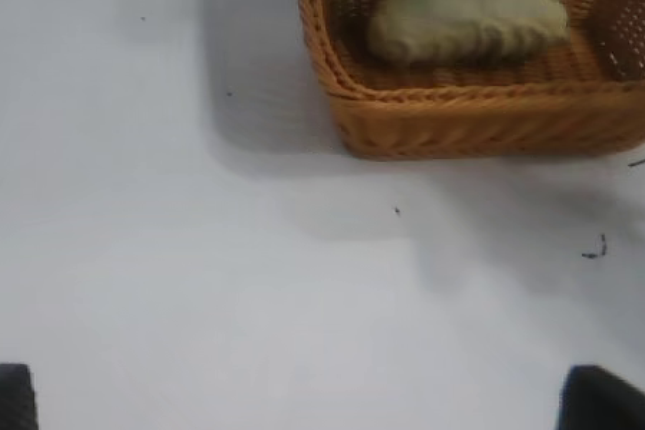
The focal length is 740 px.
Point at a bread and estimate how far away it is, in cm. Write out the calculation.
Location: (443, 25)
Edge pixels: (368, 26), (566, 20)
Span in pixels = sqrt((566 - 368)^2 + (26 - 20)^2) = 198 px
Real span: about 13.0 cm
Distance = focal length * real span / span in pixels = 740 * 13.0 / 198 = 48.6 cm
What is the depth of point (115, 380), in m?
0.348
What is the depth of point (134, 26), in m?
0.501
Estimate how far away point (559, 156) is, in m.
0.468
